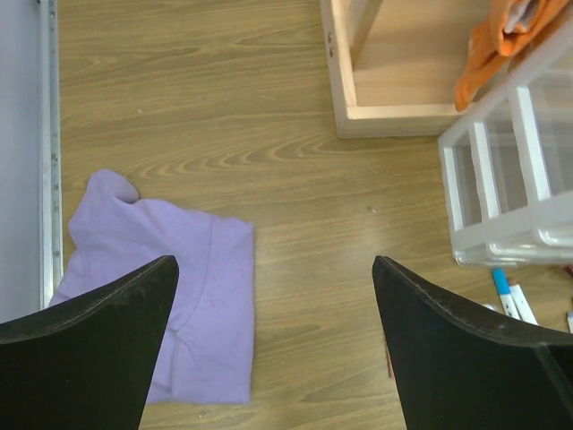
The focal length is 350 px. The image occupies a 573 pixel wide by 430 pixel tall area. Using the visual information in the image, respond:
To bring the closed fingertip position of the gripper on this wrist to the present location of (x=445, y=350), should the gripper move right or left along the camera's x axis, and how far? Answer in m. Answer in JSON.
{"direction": "right", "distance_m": 0.043}

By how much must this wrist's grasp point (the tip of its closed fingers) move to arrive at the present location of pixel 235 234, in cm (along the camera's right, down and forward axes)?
(-5.1, -0.3, 22.7)

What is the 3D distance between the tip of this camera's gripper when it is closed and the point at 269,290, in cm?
25.9

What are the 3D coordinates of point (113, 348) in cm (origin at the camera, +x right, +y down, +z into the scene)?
(-4.9, 3.6, 9.7)

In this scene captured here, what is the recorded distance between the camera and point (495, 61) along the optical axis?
0.316 meters

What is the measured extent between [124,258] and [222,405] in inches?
7.36

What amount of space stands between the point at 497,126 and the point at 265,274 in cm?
29.3

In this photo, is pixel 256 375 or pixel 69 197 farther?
pixel 69 197

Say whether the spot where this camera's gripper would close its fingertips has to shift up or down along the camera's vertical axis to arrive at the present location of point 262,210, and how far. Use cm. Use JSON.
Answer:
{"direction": "up", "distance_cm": 2.9}

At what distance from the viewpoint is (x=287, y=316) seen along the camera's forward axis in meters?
0.395

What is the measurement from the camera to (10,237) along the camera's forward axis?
0.381 m

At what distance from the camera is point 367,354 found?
1.289ft

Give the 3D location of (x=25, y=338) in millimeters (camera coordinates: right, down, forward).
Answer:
(-51, 23, 66)

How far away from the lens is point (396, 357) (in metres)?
0.120

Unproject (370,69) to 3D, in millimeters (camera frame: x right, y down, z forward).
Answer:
(110, -203, 472)

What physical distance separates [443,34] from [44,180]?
0.568 meters

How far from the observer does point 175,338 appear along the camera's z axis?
0.350 m

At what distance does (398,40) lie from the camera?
48.6cm

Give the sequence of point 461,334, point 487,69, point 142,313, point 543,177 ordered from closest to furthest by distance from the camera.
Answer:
point 461,334, point 142,313, point 543,177, point 487,69

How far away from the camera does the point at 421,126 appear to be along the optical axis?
0.434 meters

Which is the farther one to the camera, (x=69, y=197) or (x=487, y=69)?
(x=69, y=197)

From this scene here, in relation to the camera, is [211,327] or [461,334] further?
[211,327]

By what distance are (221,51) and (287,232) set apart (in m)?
0.261

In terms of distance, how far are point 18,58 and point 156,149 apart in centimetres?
21.1

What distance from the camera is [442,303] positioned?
92 millimetres

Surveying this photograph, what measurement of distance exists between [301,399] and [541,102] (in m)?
0.371

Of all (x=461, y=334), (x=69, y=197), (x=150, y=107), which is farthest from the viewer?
(x=150, y=107)
